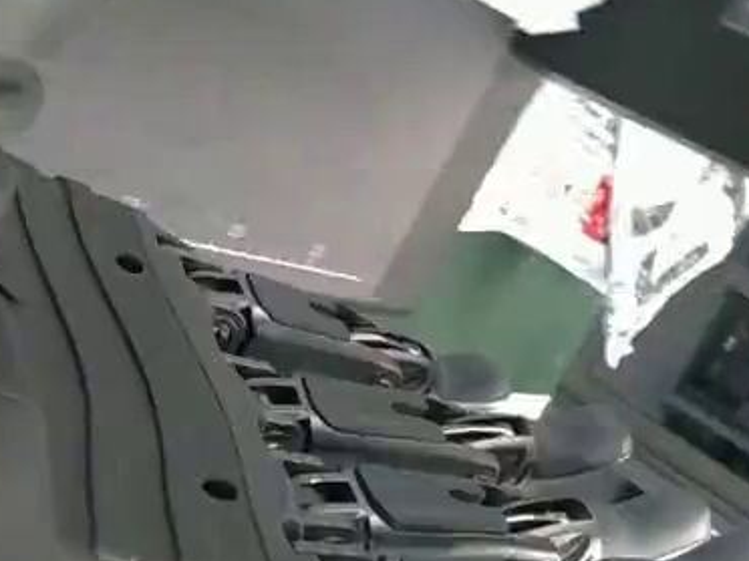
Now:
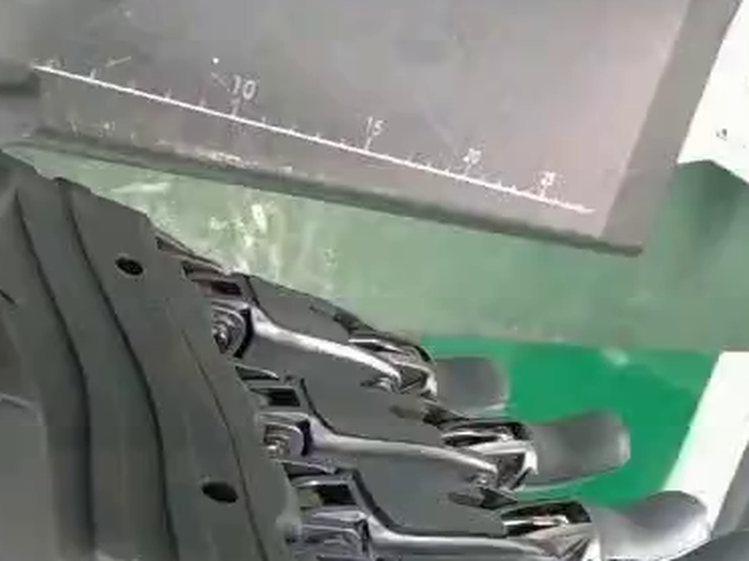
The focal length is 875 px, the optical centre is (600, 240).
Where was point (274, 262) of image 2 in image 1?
hidden
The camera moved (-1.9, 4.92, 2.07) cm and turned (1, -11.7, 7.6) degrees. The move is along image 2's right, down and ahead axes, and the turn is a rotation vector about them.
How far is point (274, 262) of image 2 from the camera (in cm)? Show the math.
Same point in image 1: hidden, so can't triangulate
Depth ≈ 30.8 cm
